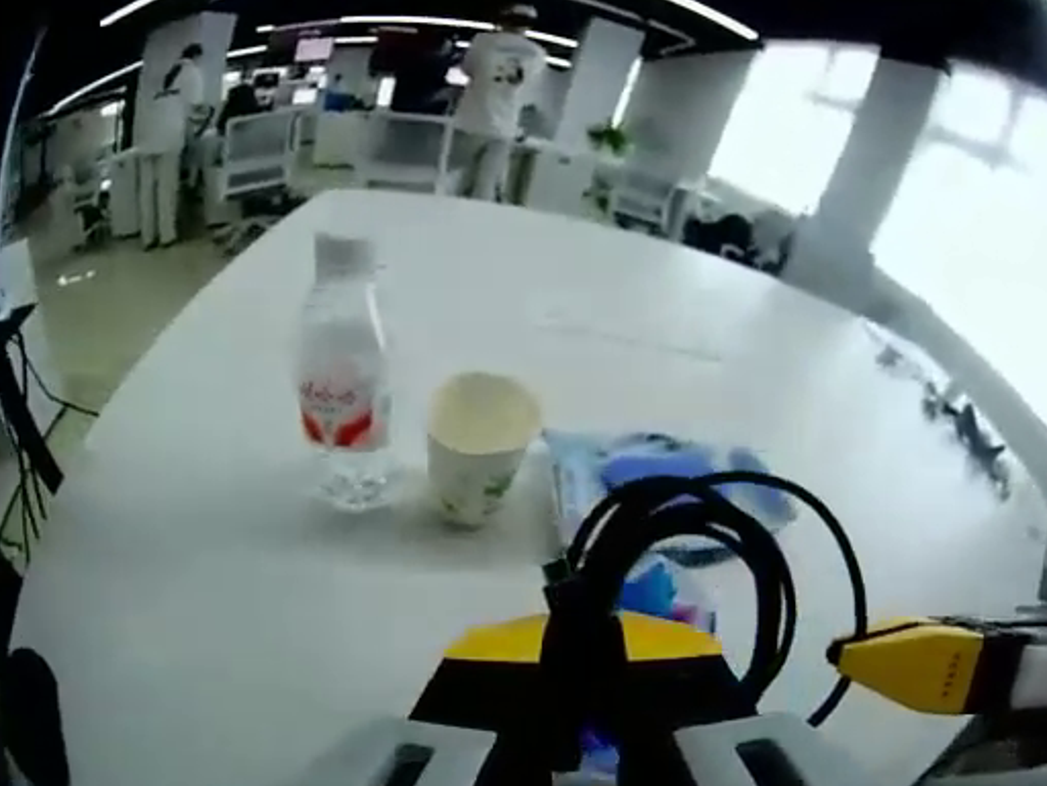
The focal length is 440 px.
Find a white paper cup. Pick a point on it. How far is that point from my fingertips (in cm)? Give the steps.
Where the fingertips would meet: pixel (561, 600), depth ≈ 12.4 cm
White paper cup: pixel (487, 418), depth ≈ 26.7 cm
Ahead = object depth - fingertip depth = 26.7 - 12.4 = 14.3 cm
Right of the fingertips ≈ -4.8 cm
Down from the fingertips ≈ -5.9 cm
Total distance = sqrt(ahead^2 + right^2 + down^2) = sqrt(14.3^2 + (-4.8)^2 + (-5.9)^2) = 16.2 cm
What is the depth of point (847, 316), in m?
1.19
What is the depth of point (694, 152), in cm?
372.4
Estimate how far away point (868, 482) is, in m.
0.47
